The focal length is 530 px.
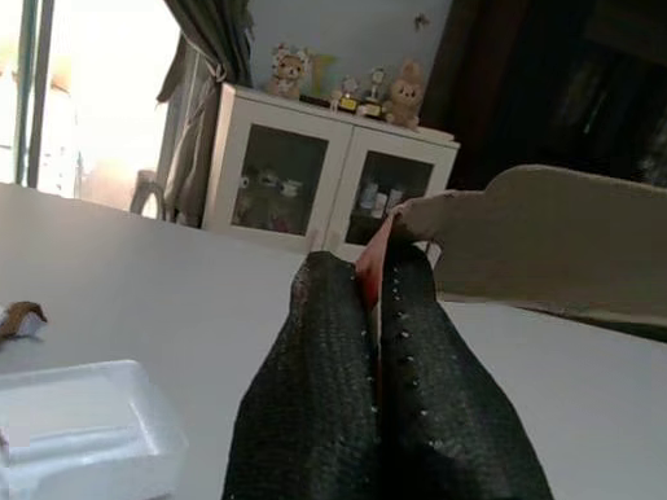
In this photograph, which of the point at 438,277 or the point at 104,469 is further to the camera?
the point at 104,469

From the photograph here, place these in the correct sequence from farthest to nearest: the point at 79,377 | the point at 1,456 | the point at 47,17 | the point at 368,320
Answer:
the point at 47,17
the point at 79,377
the point at 1,456
the point at 368,320

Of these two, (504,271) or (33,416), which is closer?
(504,271)

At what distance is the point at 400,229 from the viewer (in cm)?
9.8

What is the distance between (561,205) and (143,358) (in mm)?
408

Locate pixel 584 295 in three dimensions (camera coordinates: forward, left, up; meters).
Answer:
(0.119, -0.057, -0.010)

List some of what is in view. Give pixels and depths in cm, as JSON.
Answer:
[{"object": "flat beige strip", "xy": [579, 246], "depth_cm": 10.6}]

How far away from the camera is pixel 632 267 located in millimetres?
111

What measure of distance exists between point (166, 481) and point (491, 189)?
307 millimetres

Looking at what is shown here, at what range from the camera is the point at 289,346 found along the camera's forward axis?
70 millimetres

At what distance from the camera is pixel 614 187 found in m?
0.09

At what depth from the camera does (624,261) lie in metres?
0.11

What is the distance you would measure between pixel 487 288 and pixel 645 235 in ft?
0.11

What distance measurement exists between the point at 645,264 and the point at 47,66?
1845 millimetres

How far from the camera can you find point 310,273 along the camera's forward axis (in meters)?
0.09

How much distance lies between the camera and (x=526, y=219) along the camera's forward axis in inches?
3.88

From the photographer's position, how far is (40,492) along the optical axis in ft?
0.95

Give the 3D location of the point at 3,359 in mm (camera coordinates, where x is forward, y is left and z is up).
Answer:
(394, 253, -84)
